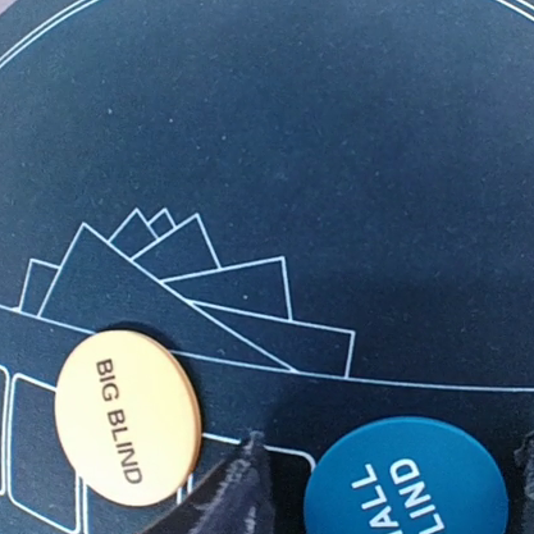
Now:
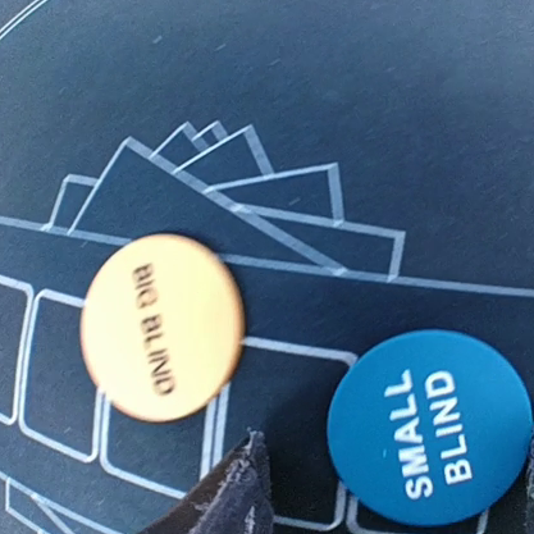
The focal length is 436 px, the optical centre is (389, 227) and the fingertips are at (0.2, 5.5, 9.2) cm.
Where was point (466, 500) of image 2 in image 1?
out of view
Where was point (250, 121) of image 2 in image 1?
[199, 207]
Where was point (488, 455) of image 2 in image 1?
out of view
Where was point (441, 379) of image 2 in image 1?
[405, 466]
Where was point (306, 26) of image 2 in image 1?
[256, 94]
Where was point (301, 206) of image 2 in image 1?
[254, 302]
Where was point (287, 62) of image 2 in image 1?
[236, 137]
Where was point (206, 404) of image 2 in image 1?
[174, 492]
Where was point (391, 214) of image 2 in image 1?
[343, 311]
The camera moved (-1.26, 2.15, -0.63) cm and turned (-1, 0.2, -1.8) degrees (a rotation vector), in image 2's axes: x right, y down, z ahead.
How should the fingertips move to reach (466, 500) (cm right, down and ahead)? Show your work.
Match in image 1: out of view, so can't triangulate
Depth by eye: about 8.5 cm
Right of the camera: about 1.8 cm
Down from the camera: about 6.3 cm
Offset = (right, down, depth) - fingertips = (1.8, 6.3, 8.5) - (0.2, 5.5, 9.2) = (1.6, 0.8, -0.7) cm
Is that point where the fingertips would close? yes
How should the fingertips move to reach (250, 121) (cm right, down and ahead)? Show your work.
Match in image 1: (199, 207)
Lens distortion: large, but it has little effect on this depth
Without the rotation = (199, 207) rotated by (1, -0.2, 1.8) degrees = (198, 193)
Shift in y = 193 - 121 = 72 px
Pixels from centre = 193 - 227 = -34 px
Depth = (focal length * move down - pixels from centre * move ahead) / shift = (436 * 2.15 - (-34) * (-0.63)) / 72 = (937.4 - 21.42) / 72 = 915.98 / 72 = 12.7 cm
Right of the camera: about -4.3 cm
Down from the camera: about -3.3 cm
Offset = (right, down, depth) - fingertips = (-4.3, -3.3, 12.7) - (0.2, 5.5, 9.2) = (-4.5, -8.8, 3.5) cm
Is that point where the fingertips would close? no
